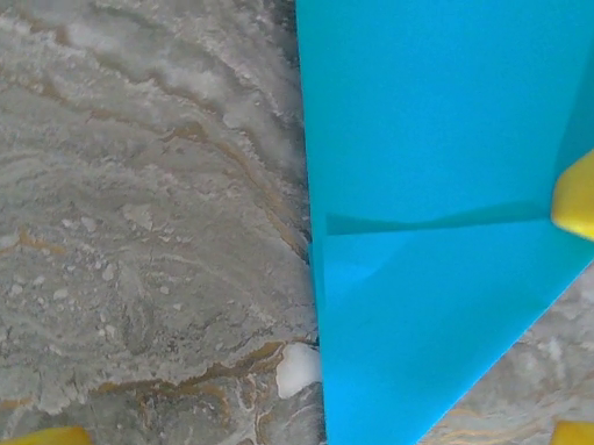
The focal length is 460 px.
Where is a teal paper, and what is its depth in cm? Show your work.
Location: (449, 109)
Edges: (311, 260), (590, 242)
Span in the image = √((590 − 311)² + (260 − 242)²) = 280 px
Physical span ≈ 8.8 cm
Depth = focal length × physical span ÷ span in the image = 460 × 8.8 ÷ 280 = 14.5 cm
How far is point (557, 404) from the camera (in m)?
0.183
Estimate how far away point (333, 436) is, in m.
0.154
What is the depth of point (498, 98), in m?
0.144
